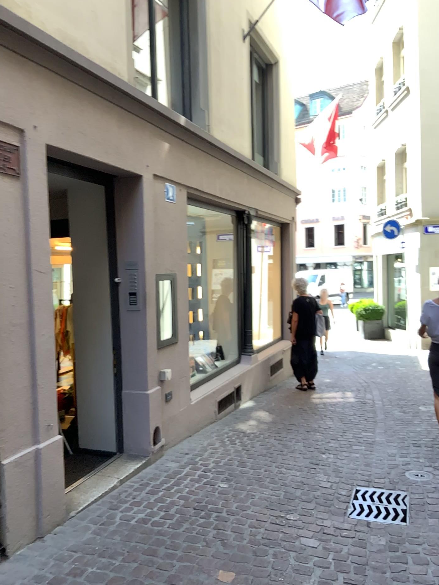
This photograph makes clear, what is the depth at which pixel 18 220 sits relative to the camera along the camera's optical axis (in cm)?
278

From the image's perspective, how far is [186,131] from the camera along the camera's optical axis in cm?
477

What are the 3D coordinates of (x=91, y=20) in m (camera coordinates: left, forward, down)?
(0.88, 3.47, -1.87)

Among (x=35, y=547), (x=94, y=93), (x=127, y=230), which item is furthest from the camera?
(x=127, y=230)

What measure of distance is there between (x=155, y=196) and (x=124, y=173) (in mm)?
465

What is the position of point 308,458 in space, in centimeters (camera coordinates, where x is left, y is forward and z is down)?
(-75, 428, 141)

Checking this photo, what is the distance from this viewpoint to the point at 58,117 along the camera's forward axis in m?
3.11

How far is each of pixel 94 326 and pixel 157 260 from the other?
0.80m

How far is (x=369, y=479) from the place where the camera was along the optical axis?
386 centimetres

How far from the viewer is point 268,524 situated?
10.1 feet

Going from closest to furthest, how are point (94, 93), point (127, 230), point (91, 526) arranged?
1. point (91, 526)
2. point (94, 93)
3. point (127, 230)

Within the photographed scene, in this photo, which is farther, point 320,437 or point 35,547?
point 320,437

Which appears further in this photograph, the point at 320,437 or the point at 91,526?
the point at 320,437

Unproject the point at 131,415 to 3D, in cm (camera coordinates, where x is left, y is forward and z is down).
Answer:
(72, 417, 102)

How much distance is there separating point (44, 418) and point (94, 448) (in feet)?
5.35

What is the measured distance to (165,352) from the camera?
177 inches

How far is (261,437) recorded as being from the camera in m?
4.81

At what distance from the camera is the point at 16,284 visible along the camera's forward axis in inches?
108

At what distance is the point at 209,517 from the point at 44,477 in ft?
3.40

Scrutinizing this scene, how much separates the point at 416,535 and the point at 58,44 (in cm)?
355

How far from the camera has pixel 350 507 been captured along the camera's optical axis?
11.0ft

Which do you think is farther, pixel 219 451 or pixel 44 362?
pixel 219 451

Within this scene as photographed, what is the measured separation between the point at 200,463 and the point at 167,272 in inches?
65.5
